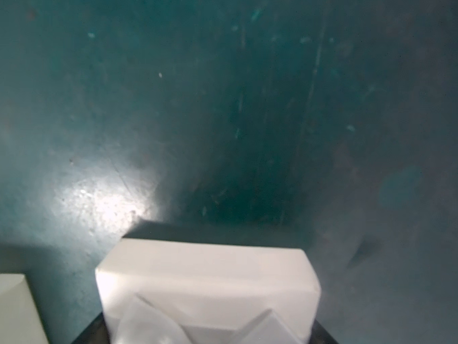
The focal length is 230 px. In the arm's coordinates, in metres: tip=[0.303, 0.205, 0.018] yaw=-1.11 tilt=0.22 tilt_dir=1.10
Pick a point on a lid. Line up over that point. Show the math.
Lid: at (205, 274)
Where the gripper would land: (200, 322)
Error right in the image ≈ 0.003 m
Error up in the image ≈ 0.034 m
Image right, in the arm's axes = (cos(yaw), sin(yaw)) = (cos(-1.11), sin(-1.11)) = (0.445, -0.896)
Image up, in the arm's axes = (-sin(yaw), cos(yaw)) = (0.896, 0.445)
Move = error right × image right + error up × image up = 0.003 × (0.445, -0.896) + 0.034 × (0.896, 0.445) = (0.032, 0.012) m
New position = tip + move = (0.303, 0.205) + (0.032, 0.012) = (0.335, 0.217) m
Length of the move = √(0.032² + 0.012²) = 0.034 m
Already lined up (within 0.02 m)? 0.034 ≥ 0.02, so no
